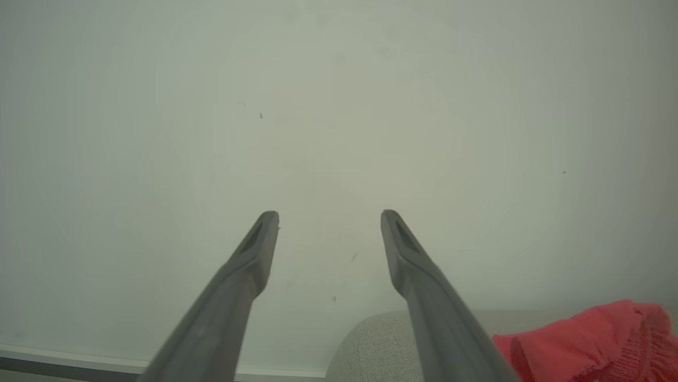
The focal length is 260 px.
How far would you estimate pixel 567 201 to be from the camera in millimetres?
485

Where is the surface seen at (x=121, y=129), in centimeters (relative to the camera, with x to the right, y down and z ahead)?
(-36.7, -13.7, 41.9)

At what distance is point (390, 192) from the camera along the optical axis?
466 mm

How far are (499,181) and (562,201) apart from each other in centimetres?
13.9

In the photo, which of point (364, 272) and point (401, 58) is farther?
point (364, 272)

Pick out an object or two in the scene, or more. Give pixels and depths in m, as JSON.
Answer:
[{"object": "light strip", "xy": [79, 359], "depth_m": 0.504}]

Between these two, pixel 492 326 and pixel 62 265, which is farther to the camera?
pixel 62 265

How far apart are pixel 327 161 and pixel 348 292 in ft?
0.842

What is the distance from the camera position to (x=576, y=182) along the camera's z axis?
1.563 ft

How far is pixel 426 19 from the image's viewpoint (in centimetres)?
39.8

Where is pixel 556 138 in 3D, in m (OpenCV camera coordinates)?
(0.388, -0.131, 0.455)

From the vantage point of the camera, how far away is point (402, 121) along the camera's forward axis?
17.24 inches

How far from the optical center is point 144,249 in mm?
468

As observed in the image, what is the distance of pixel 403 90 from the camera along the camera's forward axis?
1.397 ft

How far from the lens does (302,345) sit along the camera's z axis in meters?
0.535

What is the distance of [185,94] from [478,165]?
51.2cm

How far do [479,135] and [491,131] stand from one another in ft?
0.077

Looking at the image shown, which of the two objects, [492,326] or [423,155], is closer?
[492,326]
